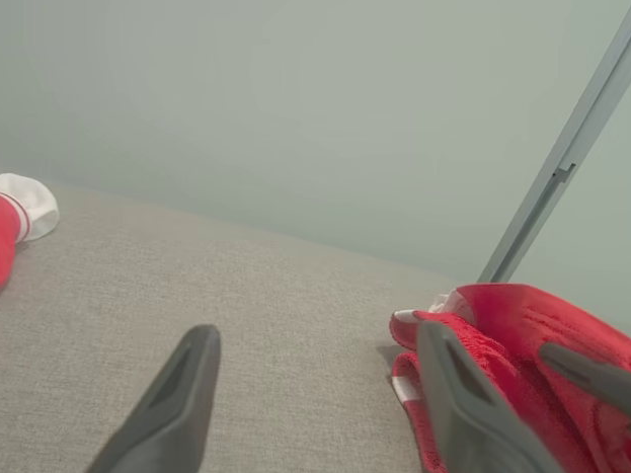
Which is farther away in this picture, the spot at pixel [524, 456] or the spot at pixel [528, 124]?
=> spot at pixel [528, 124]
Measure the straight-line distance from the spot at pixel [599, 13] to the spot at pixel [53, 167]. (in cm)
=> 80.8
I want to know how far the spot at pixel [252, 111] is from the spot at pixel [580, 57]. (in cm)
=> 49.5
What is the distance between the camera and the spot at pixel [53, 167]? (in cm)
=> 71.6
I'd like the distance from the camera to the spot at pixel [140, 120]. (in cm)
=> 70.9
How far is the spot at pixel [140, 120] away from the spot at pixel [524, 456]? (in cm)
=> 72.1
